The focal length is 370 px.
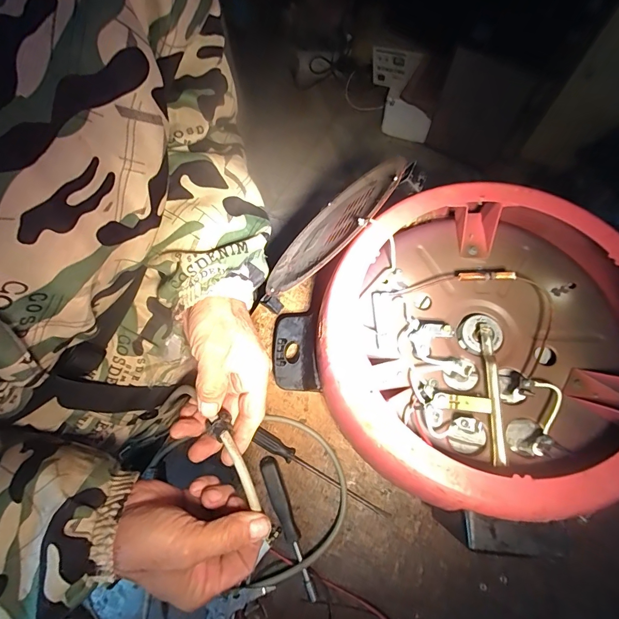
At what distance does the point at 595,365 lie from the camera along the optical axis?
38.1cm

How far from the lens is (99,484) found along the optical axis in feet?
0.938

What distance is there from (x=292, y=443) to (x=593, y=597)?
0.388 meters

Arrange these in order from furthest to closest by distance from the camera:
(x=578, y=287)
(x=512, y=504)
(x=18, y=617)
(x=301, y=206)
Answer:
(x=301, y=206) > (x=578, y=287) > (x=512, y=504) > (x=18, y=617)

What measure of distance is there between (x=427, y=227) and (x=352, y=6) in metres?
1.571

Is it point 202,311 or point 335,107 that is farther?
point 335,107

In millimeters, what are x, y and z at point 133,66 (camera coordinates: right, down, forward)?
(-104, -144, 209)

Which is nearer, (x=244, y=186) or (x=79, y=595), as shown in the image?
(x=79, y=595)

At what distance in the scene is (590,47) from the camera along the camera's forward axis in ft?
3.859

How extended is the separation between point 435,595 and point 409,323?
1.097 ft

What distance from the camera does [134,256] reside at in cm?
27.5

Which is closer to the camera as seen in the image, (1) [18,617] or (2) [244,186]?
(1) [18,617]

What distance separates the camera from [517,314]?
404 millimetres

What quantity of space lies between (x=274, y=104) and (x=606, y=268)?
2028 mm

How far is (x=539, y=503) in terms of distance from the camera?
0.311 m

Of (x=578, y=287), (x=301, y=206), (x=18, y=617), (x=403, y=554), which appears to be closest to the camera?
(x=18, y=617)

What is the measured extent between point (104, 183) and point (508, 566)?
0.582 meters

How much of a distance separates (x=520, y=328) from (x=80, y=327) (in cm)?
40.4

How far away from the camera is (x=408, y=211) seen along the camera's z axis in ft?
1.304

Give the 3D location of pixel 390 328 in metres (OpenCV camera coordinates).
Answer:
(0.084, 0.018, 0.395)

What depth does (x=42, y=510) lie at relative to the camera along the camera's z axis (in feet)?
0.866

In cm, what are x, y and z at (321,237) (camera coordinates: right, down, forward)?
(1.6, -10.7, 53.2)

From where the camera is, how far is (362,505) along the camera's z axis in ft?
1.640
